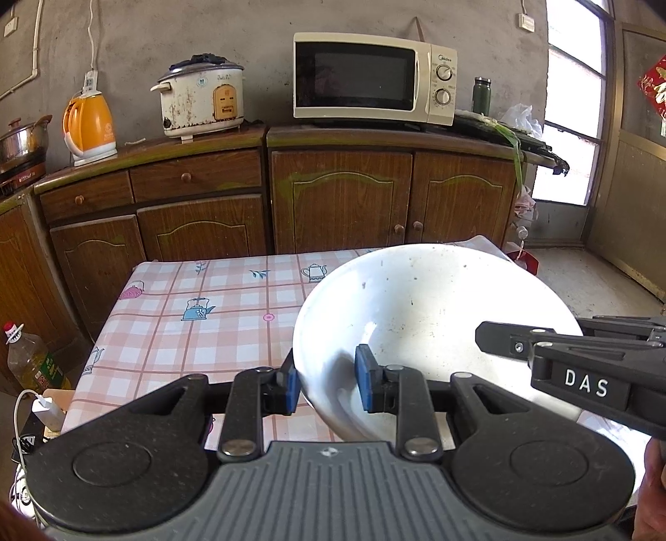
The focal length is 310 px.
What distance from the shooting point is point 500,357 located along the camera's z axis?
0.164 m

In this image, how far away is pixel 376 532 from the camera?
38 mm

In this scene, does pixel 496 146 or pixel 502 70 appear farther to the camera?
pixel 502 70

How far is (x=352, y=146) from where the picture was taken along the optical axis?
0.723 m

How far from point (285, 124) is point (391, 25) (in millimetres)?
637

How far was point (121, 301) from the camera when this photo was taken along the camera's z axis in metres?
0.513

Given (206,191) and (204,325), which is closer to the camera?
(204,325)

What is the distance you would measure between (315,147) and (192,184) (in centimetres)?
33.1

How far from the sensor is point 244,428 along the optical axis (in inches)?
2.63

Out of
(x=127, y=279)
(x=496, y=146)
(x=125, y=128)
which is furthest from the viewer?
(x=125, y=128)

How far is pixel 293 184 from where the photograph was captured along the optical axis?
0.758 metres

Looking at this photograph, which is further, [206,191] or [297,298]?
[206,191]

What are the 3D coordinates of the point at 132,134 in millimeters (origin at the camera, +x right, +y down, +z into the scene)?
(-820, -618, 980)

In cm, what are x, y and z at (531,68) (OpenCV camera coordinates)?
(98.5, -106.2, 100.6)

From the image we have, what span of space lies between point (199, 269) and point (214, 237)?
20.6 centimetres

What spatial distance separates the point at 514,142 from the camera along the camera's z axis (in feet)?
2.320

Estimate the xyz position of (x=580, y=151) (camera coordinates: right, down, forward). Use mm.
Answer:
(1706, -909, 1468)

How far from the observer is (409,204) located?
827 millimetres

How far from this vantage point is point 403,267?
189mm

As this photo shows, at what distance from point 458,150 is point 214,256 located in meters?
0.750

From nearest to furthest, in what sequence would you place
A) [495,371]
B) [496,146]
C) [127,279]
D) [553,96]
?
1. [495,371]
2. [496,146]
3. [127,279]
4. [553,96]

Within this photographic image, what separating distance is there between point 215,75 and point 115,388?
818 mm

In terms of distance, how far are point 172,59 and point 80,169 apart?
601mm
